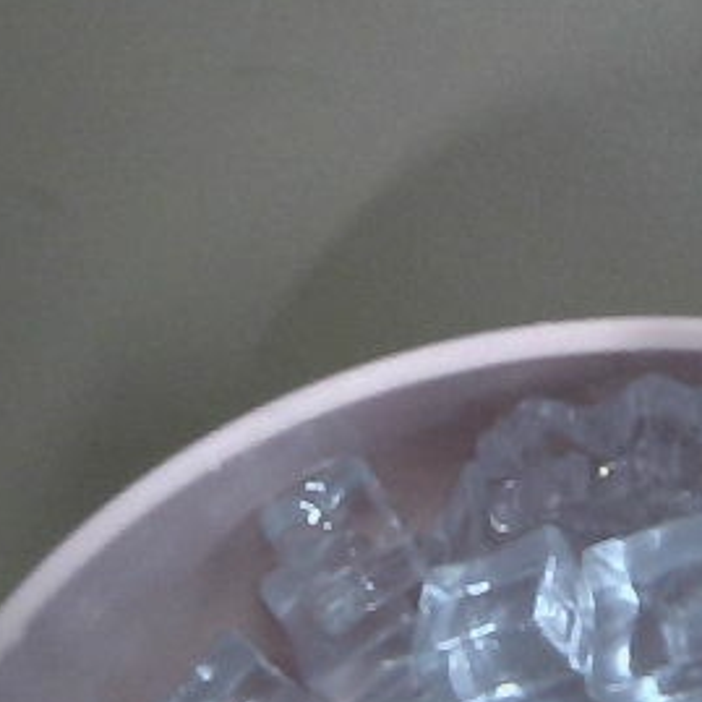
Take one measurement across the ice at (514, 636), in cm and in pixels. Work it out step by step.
Physical size ~ 2.6 cm
Opposite edges: (419, 668), (590, 611)
Apparent size = sqrt((590 - 419)**2 + (668 - 611)**2) = 180 px
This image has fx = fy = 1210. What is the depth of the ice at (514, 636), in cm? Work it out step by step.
Distance = focal length * physical size / apparent size = 1210 * 2.6 / 180 = 17.5 cm
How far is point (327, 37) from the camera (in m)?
0.231
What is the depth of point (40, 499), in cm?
24.1
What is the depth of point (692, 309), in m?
0.227
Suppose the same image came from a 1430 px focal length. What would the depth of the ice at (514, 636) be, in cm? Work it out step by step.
Distance = focal length * physical size / apparent size = 1430 * 2.6 / 180 = 20.7 cm
